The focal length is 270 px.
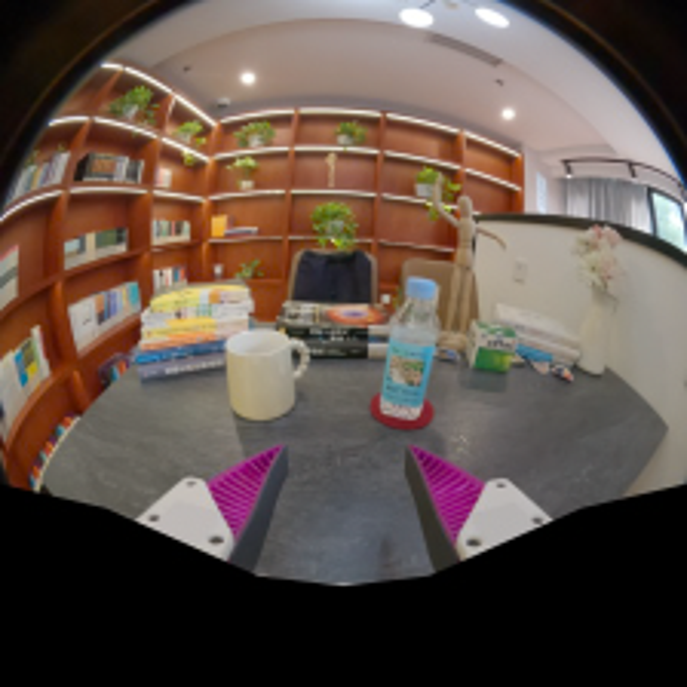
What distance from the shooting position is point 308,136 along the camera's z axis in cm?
194.8

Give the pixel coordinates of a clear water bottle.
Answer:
(409, 363)

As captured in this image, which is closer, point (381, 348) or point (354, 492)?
point (354, 492)

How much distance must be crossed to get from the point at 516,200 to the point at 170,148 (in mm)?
3455

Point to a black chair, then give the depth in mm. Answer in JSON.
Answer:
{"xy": [332, 286], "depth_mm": 1076}

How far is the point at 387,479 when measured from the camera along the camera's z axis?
23.3 centimetres

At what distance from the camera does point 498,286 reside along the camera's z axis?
113.8cm

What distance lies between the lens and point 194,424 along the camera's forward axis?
276mm

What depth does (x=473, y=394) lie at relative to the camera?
1.265ft

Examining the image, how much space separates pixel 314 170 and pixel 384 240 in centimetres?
95.8

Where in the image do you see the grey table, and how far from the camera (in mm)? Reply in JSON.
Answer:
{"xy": [338, 492], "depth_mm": 217}

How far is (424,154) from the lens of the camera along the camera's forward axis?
6.890 feet

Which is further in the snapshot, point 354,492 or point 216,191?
point 216,191

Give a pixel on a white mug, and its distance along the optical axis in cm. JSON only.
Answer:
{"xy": [265, 372], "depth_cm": 28.5}

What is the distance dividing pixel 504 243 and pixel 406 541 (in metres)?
0.492

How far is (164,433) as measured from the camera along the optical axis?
249 millimetres

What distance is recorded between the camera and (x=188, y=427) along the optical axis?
0.269 meters

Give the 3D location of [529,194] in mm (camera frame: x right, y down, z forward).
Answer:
(2052, -1644, 2083)

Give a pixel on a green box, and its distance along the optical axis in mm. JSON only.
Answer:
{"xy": [492, 360], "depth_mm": 448}

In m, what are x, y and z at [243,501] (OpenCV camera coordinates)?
(-0.041, 0.064, 0.088)

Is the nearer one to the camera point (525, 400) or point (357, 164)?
point (525, 400)

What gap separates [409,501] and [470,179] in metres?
2.976
